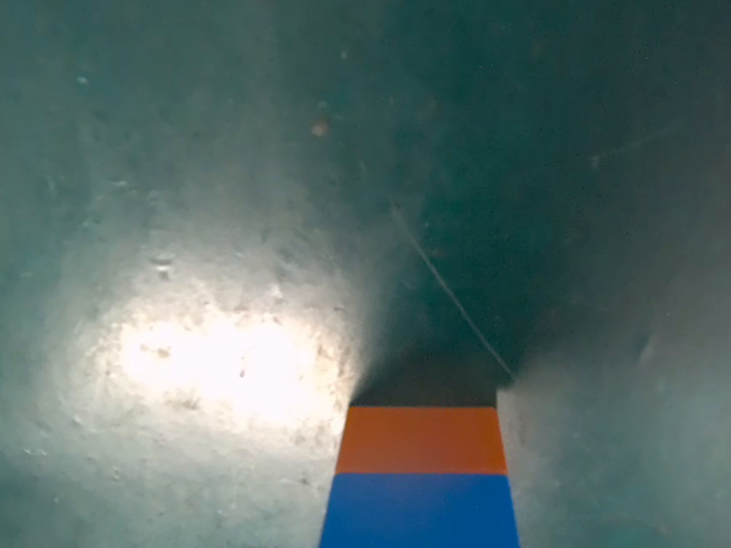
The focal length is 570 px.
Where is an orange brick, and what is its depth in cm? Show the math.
Location: (399, 439)
Endpoints: (342, 439), (501, 440)
Size in the image = sqrt((501 - 342)**2 + (440 - 439)**2) = 159 px
Actual size ~ 3.0 cm
Depth = focal length * actual size / size in the image = 570 * 3.0 / 159 = 10.8 cm
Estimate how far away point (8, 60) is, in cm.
9.8
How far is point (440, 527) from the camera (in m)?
0.092
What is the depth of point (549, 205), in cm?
10.4
